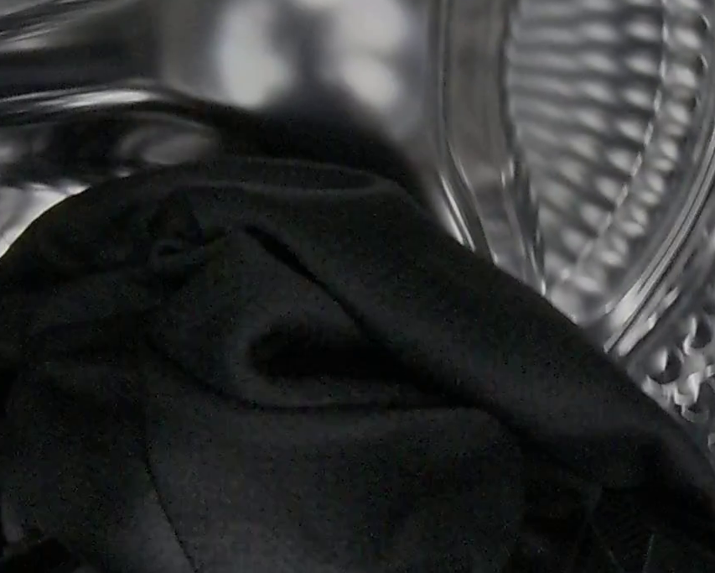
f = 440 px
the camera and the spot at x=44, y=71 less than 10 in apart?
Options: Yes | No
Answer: Yes
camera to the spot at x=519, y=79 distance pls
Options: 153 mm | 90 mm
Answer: 153 mm
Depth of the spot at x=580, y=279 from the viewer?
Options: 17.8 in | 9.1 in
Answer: 9.1 in
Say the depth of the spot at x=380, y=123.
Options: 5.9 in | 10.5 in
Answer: 5.9 in
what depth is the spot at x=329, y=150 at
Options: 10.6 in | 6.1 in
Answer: 6.1 in
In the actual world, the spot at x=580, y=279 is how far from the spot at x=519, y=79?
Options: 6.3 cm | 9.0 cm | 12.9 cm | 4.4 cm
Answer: 12.9 cm
